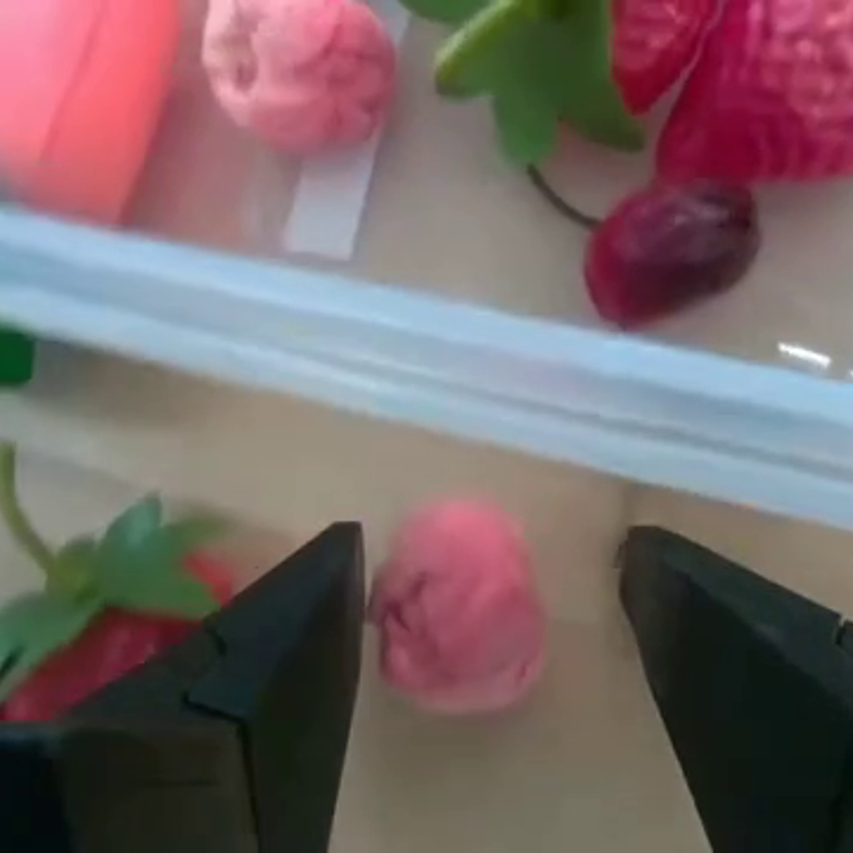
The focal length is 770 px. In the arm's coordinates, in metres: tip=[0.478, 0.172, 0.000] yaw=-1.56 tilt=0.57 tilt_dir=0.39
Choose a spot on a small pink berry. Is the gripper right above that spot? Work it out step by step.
Small pink berry: at (460, 605)
Going straight down, the gripper lands at: (520, 559)
Error right in the image ≈ -0.007 m
Error up in the image ≈ -0.006 m
Image right, in the arm's axes = (cos(yaw), sin(yaw)) = (cos(-1.56), sin(-1.56)) = (0.011, -1.000)
Image up, in the arm's axes = (-sin(yaw), cos(yaw)) = (1.000, 0.011)
Move = error right * image right + error up * image up = -0.007 * (0.011, -1.000) + (-0.006) * (1.000, 0.011) = (-0.006, 0.007) m
Goal = tip + move = (0.478, 0.172) + (-0.006, 0.007) = (0.472, 0.179) m
Length of the move = sqrt((-0.006)^2 + 0.007^2) = 0.009 m
Lined up (within 0.02 m)? 0.009 < 0.02, so yes
